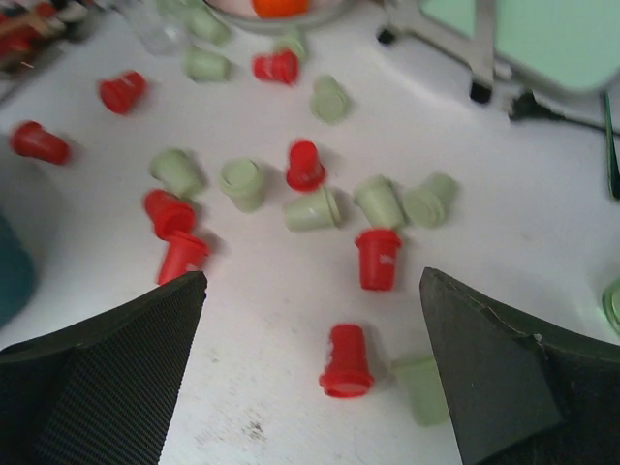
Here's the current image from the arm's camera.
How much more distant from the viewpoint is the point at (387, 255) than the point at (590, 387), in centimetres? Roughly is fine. 23 cm
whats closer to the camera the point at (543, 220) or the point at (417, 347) The point at (417, 347)
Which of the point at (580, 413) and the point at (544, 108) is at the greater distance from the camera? The point at (544, 108)
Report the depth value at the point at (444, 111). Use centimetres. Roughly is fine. 39 cm
